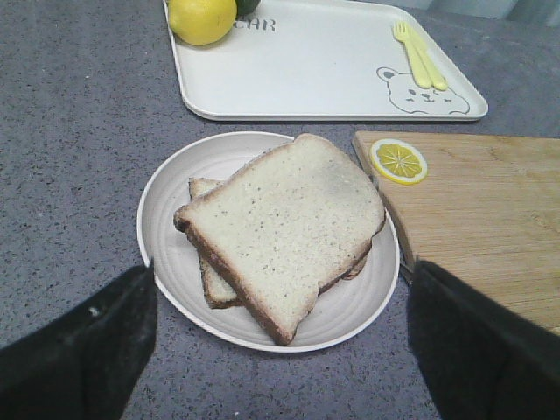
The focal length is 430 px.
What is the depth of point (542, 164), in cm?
49.3
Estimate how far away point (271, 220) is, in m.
0.298
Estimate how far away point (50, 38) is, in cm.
45.1
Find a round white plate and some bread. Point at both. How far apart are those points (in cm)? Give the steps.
Round white plate: at (345, 310), depth ≈ 31.2 cm
Bread: at (289, 225), depth ≈ 30.0 cm
Gap in the image plane ≈ 7.5 cm
Depth gap = 31.2 − 30.0 = 1.2 cm
Straight-line distance = √(gap in the image plane² + depth gap²) = √(7.5² + 1.2²) = 7.6 cm
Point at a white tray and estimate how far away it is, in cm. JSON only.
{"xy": [300, 59], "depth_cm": 54.8}
